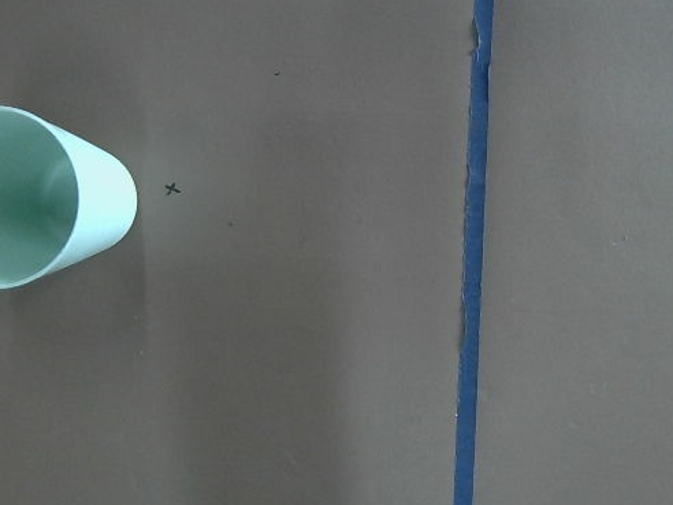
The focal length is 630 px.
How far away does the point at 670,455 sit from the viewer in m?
0.332

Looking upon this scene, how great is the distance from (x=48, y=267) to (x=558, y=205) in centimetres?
24.6

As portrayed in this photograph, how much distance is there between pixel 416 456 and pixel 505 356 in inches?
2.85

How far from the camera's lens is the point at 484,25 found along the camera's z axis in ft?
1.066

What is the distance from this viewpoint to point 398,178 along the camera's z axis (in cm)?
33.5

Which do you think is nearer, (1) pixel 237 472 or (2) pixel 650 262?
(2) pixel 650 262

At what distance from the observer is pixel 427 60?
329 mm

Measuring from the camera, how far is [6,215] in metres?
0.327

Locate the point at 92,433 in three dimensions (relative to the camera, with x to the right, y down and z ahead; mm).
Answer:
(-135, 100, 361)

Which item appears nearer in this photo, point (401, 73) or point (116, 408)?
point (401, 73)

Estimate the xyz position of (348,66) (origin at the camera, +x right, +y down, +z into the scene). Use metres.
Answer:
(0.006, -0.099, 0.333)

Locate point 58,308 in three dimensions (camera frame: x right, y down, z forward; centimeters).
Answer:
(-15.4, 3.1, 35.8)

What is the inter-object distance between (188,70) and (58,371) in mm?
181

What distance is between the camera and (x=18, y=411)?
1.194 ft

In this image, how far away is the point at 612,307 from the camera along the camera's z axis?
1.080 feet

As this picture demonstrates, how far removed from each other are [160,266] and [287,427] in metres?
0.112

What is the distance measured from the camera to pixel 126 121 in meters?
0.347

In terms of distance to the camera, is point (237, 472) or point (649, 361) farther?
point (237, 472)

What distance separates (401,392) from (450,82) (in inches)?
6.59

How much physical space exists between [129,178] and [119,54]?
68 mm

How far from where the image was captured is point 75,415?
36.1 cm
